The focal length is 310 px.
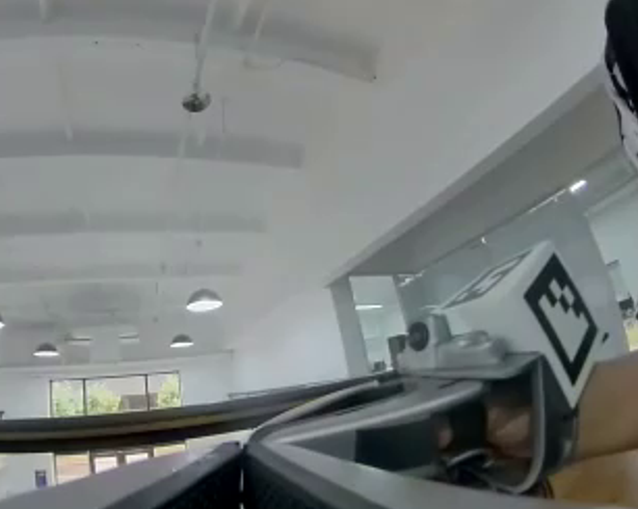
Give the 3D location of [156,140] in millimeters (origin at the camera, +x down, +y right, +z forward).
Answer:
(-1378, -1794, 3242)

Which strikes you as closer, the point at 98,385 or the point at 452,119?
the point at 452,119

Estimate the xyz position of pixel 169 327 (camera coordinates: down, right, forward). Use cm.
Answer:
(157.4, -322.5, 618.8)

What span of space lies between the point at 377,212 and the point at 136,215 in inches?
136.22

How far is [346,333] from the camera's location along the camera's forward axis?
413.4 centimetres

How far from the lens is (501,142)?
2092mm

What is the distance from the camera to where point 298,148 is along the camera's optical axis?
4.091 meters

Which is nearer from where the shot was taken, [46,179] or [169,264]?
[46,179]

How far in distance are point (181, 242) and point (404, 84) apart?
12.938ft

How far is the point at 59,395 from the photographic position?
4433mm

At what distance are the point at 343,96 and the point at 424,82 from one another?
1.117 meters

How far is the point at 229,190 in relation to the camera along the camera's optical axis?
14.371ft

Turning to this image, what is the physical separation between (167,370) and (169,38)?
19.836ft

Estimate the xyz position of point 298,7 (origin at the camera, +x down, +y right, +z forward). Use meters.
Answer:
(-2.075, -0.069, 2.358)

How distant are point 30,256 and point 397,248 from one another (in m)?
5.882

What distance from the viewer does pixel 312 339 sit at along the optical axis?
4.580m

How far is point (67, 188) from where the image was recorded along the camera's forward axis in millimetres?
3214

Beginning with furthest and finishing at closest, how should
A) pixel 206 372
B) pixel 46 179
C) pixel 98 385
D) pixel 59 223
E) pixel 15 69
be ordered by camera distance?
pixel 206 372 → pixel 98 385 → pixel 59 223 → pixel 46 179 → pixel 15 69

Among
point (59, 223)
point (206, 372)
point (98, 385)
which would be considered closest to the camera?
point (59, 223)

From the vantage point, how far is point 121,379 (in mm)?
5223

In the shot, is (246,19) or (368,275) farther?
(368,275)

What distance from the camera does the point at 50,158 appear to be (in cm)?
273.8

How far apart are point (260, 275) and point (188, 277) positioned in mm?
1454
